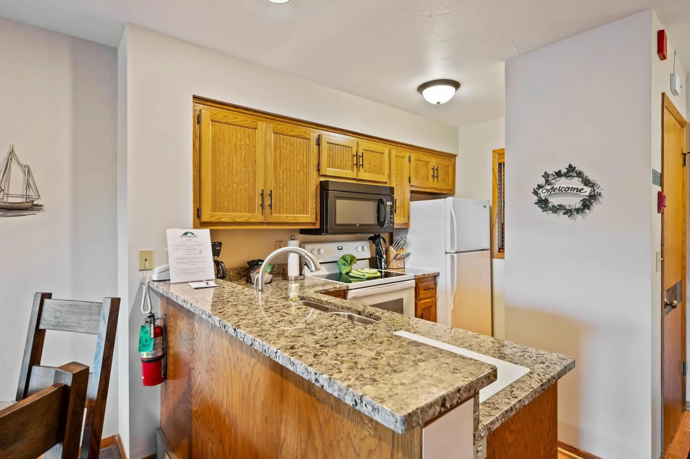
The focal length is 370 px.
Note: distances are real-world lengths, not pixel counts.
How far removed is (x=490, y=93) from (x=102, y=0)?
8.59ft

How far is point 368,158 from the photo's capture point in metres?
3.18

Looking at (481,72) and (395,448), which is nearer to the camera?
(395,448)

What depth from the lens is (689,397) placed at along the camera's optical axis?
2.58m

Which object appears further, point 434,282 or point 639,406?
point 434,282

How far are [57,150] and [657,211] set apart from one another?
3257 millimetres

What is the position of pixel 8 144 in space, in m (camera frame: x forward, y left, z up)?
(1.92, 1.76, 0.45)

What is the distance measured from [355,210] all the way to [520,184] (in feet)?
4.11

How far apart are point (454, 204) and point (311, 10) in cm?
200

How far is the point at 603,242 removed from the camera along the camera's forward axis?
1.99 metres

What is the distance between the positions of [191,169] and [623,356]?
2.57 m

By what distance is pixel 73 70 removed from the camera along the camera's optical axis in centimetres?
210

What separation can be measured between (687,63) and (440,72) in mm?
1571

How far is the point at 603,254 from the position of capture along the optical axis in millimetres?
1986

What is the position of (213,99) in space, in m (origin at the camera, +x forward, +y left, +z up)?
(2.26, 0.81, 0.80)

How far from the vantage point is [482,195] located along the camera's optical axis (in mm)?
3760

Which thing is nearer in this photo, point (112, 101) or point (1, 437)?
point (1, 437)

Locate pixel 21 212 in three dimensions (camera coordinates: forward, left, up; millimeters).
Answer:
(1953, 1723, 91)

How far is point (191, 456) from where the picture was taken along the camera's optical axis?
1.56 metres

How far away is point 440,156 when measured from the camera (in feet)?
12.7

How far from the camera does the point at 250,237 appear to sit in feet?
9.12

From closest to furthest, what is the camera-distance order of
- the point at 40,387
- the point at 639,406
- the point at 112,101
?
the point at 40,387, the point at 639,406, the point at 112,101

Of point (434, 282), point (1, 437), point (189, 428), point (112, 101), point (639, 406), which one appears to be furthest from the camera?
point (434, 282)
